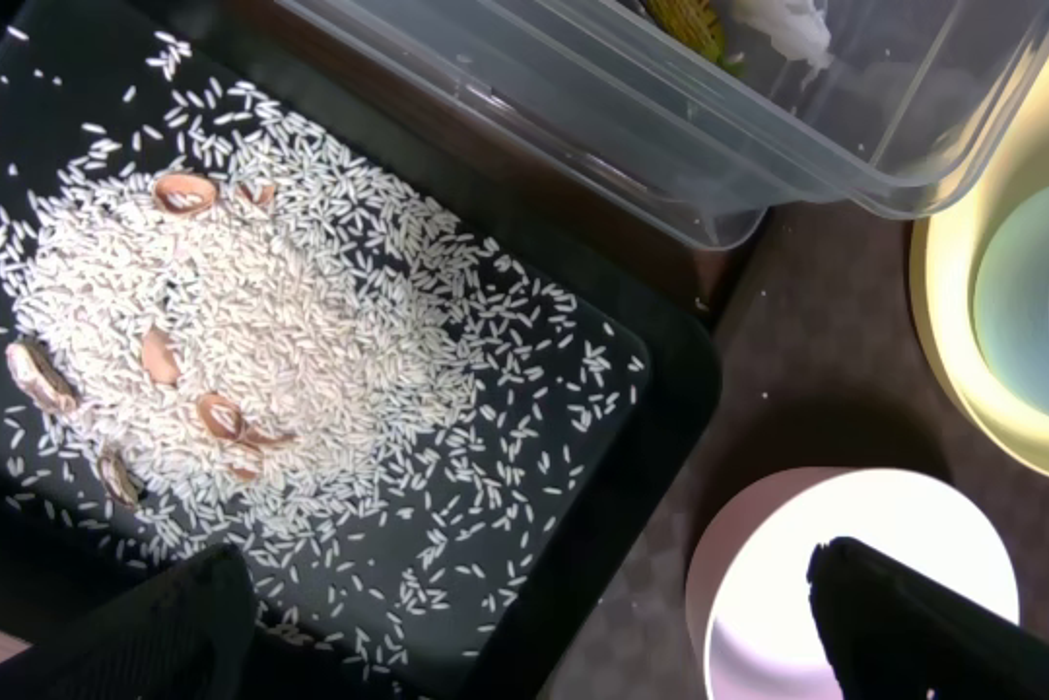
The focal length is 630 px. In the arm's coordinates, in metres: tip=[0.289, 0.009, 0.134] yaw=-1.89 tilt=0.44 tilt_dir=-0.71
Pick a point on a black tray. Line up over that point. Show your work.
Black tray: pixel (632, 475)
Where the gripper would land: (457, 422)
Gap right in the image ≈ 0.064 m
Gap up in the image ≈ -0.019 m
Image right, in the arm's axes = (cos(yaw), sin(yaw)) = (cos(-1.89), sin(-1.89)) = (-0.314, -0.949)
Image up, in the arm's axes = (-sin(yaw), cos(yaw)) = (0.949, -0.314)
Move = gap right · image right + gap up · image up = 0.064 · (-0.314, -0.949) + (-0.019) · (0.949, -0.314) = (-0.038, -0.055) m
Goal = tip + move = (0.289, 0.009) + (-0.038, -0.055) = (0.251, -0.046) m
Length of the move = √((-0.038)² + (-0.055)²) = 0.067 m
Lined up before the move (within 0.02 m)? 0.067 ≥ 0.02, so no
